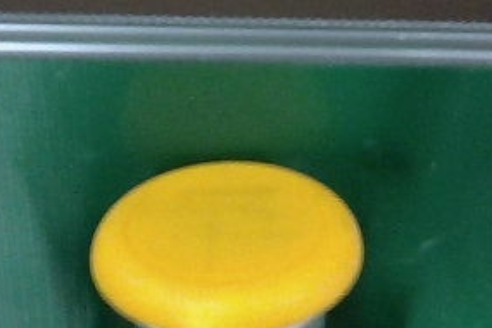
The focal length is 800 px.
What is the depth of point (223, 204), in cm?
13.1
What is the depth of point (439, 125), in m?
0.132
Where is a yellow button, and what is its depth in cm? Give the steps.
Pixel: (230, 251)
Edges: (92, 252), (361, 252)
Span in pixels = 361 - 92 = 269 px
Real span ≈ 4.3 cm
Distance = focal length × real span / span in pixels = 800 × 4.3 / 269 = 12.8 cm
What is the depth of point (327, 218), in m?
0.129
